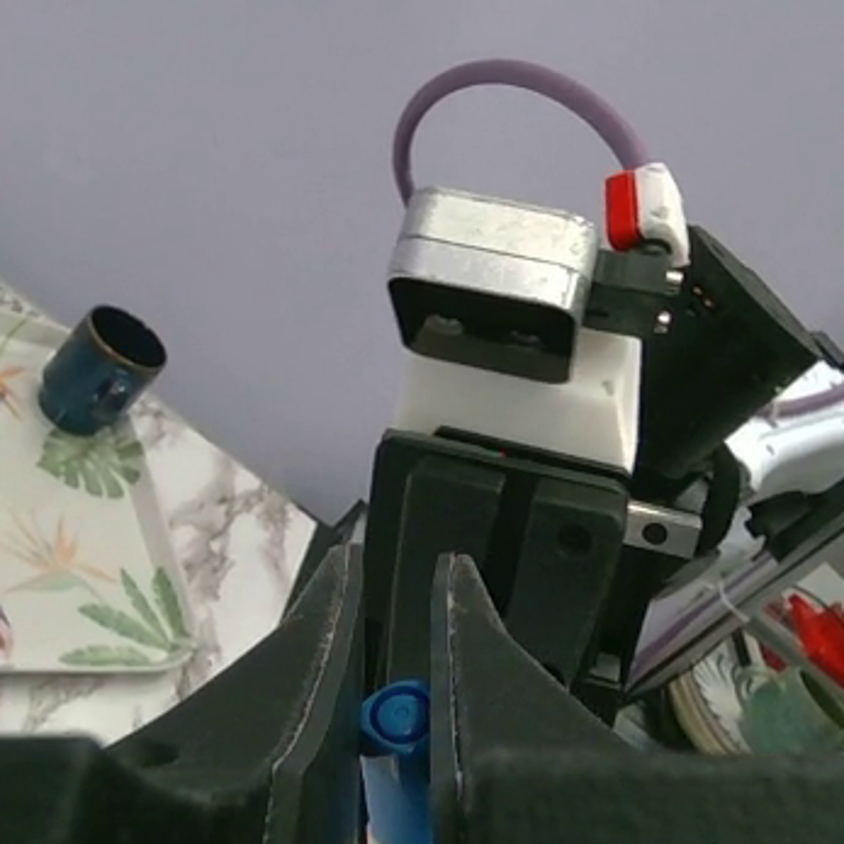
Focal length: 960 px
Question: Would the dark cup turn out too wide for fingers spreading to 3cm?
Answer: yep

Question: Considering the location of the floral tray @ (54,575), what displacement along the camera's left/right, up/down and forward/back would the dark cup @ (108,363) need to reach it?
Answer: left 1.4cm, down 13.7cm, back 5.5cm

